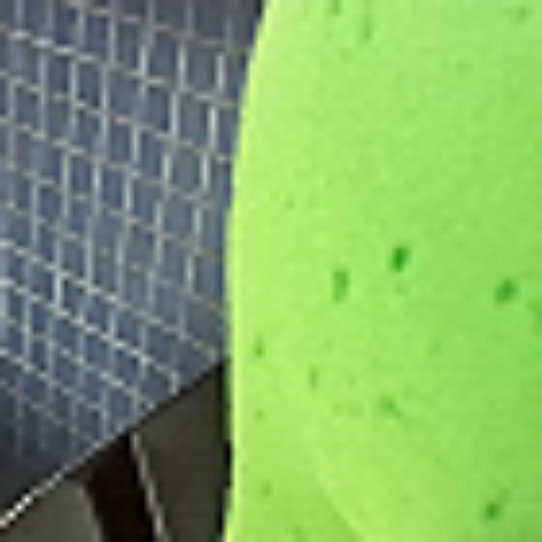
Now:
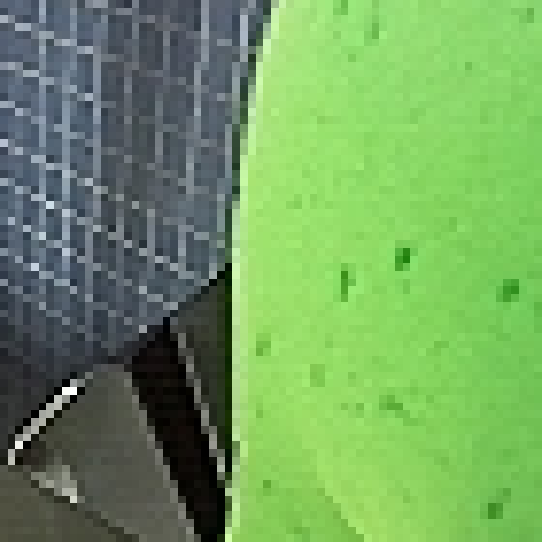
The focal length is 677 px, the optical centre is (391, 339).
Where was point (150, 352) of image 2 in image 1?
[106, 467]
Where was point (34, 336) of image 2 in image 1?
out of view
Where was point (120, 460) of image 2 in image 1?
out of view
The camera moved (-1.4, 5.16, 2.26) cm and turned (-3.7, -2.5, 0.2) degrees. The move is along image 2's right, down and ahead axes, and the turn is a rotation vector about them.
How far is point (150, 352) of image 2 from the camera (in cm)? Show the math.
Same point in image 1: (106, 467)
Lens distortion: small
Corrected for the turn = (106, 467) rotated by (3.7, 2.5, -0.2) degrees = (143, 421)
Parallax in y = 421 - 352 = 69 px
Pixels from centre = 421 - 339 = 82 px
Depth = (focal length * move down - pixels from centre * move ahead) / parallax = (677 * 5.16 - 82 * 2.26) / 69 = (3493.32 - 185.32) / 69 = 3308 / 69 = 47.9 cm
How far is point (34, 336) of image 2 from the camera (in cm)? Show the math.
Same point in image 1: out of view, so can't triangulate
Estimated depth ~ 101.9 cm
